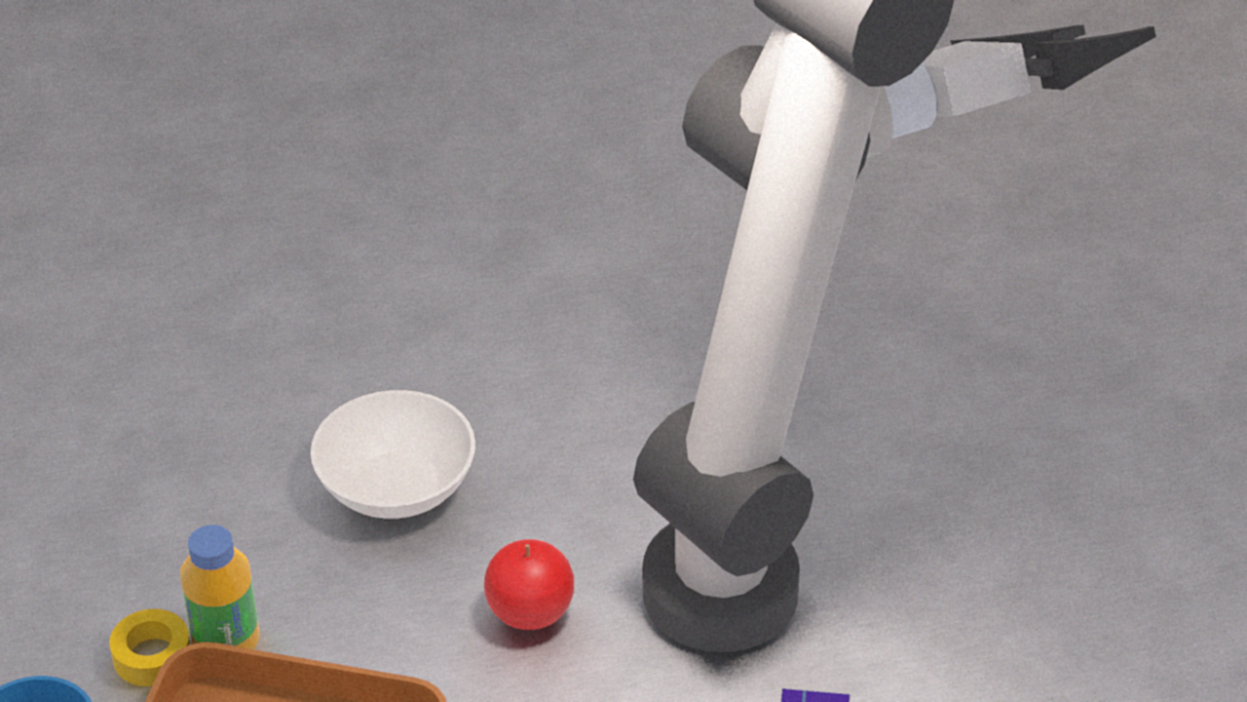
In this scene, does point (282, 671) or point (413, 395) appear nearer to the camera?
point (282, 671)

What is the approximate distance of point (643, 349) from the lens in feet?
7.04

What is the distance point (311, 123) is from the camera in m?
2.36

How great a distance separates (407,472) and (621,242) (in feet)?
1.01

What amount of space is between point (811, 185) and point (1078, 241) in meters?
0.58

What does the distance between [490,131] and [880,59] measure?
748mm

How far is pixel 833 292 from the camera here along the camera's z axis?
2.19 metres

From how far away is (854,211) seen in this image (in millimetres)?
2265

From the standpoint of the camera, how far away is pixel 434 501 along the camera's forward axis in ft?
6.49

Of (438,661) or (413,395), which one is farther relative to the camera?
(413,395)

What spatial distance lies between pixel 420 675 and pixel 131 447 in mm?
323

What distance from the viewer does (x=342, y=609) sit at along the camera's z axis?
194.9 centimetres

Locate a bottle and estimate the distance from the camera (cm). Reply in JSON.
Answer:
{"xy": [218, 590], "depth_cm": 186.7}

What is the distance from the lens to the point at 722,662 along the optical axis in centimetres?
191.1

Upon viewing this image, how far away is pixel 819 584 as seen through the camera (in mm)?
1963

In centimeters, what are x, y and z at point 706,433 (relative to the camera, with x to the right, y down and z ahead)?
(5.6, 5.5, 182.8)

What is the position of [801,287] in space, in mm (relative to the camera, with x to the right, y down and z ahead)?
(114, -41, 1754)

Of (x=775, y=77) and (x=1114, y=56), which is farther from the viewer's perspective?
(x=1114, y=56)
